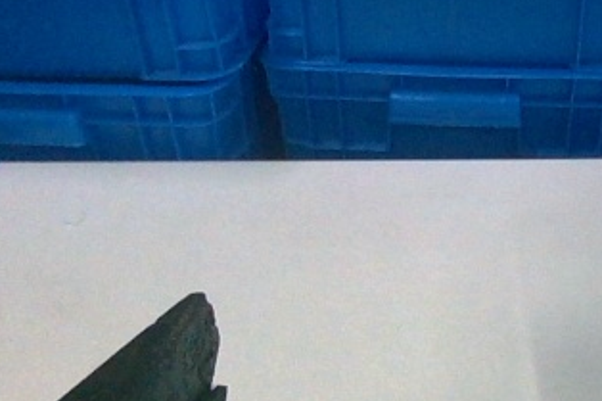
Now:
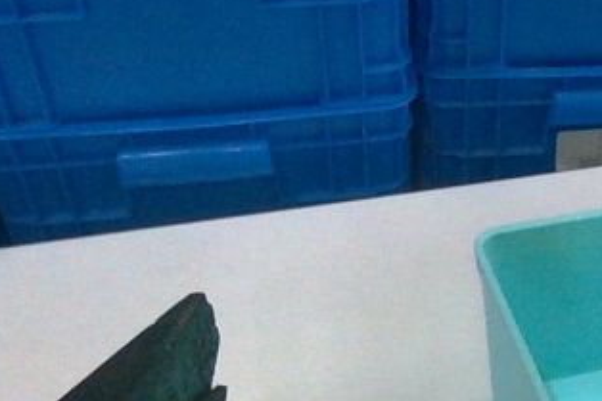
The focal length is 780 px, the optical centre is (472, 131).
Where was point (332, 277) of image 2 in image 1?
[579, 220]
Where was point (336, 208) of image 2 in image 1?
[577, 163]
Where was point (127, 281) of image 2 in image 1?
[400, 200]
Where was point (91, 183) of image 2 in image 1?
[362, 117]
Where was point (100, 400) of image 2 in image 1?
on the gripper
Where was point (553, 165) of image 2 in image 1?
out of view
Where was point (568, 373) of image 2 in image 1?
out of view
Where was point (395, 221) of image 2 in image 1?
out of view
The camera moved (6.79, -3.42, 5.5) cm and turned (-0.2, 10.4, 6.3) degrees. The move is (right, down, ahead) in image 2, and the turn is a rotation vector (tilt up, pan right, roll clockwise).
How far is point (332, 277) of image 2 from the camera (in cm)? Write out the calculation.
Match in image 1: (579, 220)
Lens distortion: small
Corrected for the turn = (579, 220) rotated by (0.2, -10.4, -6.3) degrees = (446, 212)
Disparity in x = 446 - 332 = 114 px
Pixels from centre = 446 - 472 = -26 px
Depth = (focal length * move right - pixels from centre * move ahead) / disparity = (780 * 6.79 - (-26) * 5.5) / 114 = (5296.2 - (-143)) / 114 = 5439.2 / 114 = 47.7 cm
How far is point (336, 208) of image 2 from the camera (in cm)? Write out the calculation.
Match in image 1: (577, 163)
Lens distortion: small
Corrected for the turn = (577, 163) rotated by (0.2, -10.4, -6.3) degrees = (438, 156)
Disparity in x = 438 - 336 = 102 px
Pixels from centre = 438 - 472 = -34 px
Depth = (focal length * move right - pixels from centre * move ahead) / disparity = (780 * 6.79 - (-34) * 5.5) / 102 = (5296.2 - (-187)) / 102 = 5483.2 / 102 = 53.8 cm
